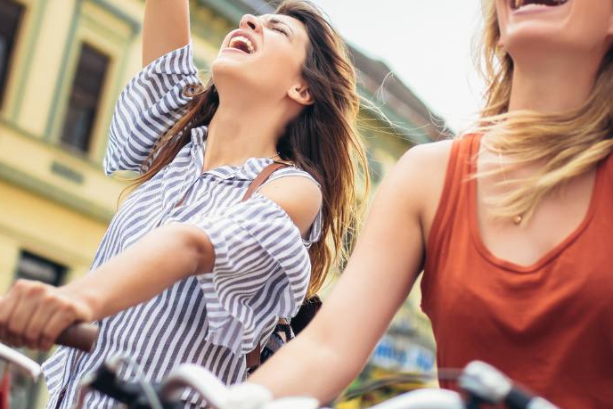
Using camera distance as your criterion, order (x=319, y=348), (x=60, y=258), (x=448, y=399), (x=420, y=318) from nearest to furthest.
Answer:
(x=448, y=399), (x=319, y=348), (x=60, y=258), (x=420, y=318)

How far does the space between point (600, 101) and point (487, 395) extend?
942mm

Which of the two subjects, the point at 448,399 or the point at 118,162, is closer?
the point at 448,399

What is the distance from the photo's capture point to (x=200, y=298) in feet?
8.04

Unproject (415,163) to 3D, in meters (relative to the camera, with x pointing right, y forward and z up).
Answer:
(0.20, 2.07, 0.08)

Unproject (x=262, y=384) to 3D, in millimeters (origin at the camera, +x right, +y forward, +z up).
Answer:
(-69, 1784, -278)

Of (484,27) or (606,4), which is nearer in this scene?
(606,4)

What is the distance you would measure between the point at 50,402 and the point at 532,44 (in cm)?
134

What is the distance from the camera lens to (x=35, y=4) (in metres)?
17.5

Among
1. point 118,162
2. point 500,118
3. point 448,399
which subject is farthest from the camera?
point 118,162

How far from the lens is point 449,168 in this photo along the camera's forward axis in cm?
204

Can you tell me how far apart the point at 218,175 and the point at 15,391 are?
662mm

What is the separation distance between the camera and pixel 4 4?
17212 mm

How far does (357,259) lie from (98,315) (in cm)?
46

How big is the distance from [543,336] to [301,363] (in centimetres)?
37

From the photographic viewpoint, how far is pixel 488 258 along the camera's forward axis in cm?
184

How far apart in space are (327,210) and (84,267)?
17.1m

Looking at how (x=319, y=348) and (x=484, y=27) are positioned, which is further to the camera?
(x=484, y=27)

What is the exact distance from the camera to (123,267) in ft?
6.38

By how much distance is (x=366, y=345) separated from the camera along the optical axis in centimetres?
189

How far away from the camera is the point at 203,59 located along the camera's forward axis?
21433 mm

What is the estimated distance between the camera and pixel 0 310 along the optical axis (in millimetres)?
1676

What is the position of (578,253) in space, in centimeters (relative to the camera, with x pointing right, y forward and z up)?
(41, 176, -7)
